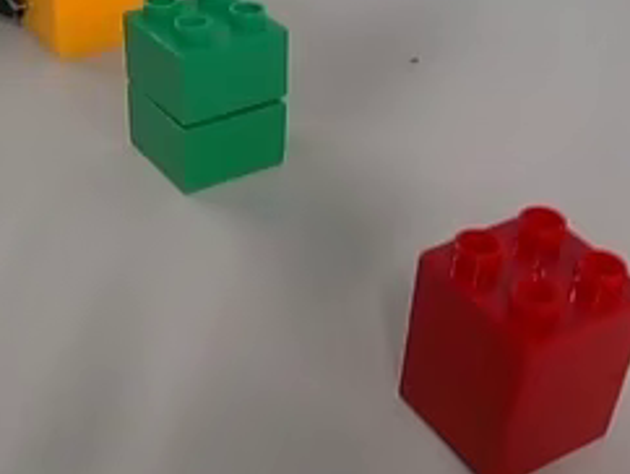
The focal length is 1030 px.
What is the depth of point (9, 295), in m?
0.233
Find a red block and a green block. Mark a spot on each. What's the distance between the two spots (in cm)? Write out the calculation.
Red block: at (527, 316), depth ≈ 17.4 cm
Green block: at (209, 53), depth ≈ 24.6 cm
Difference across the image ≈ 8.6 cm
Depth difference = 24.6 − 17.4 = 7.2 cm
Straight-line distance = √(difference across the image² + depth difference²) = √(8.6² + 7.2²) = 11.2 cm
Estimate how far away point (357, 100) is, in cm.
30.7
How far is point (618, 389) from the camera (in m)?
0.195
